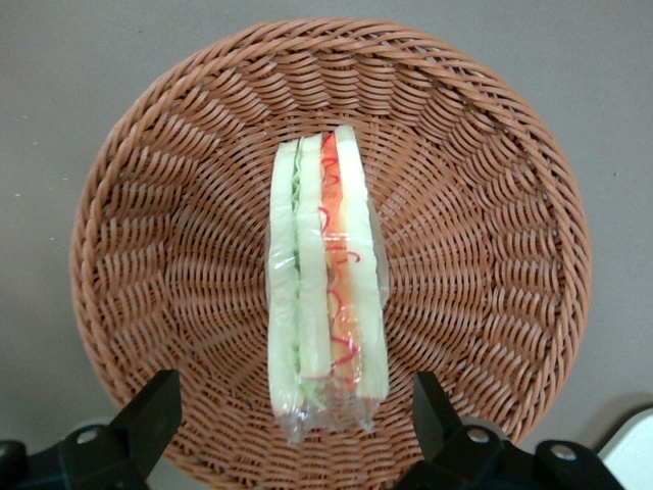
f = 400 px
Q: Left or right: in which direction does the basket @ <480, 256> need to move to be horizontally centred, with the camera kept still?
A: Left
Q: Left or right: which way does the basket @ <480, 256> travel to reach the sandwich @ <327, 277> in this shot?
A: Left
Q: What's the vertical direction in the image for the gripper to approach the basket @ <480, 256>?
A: Up
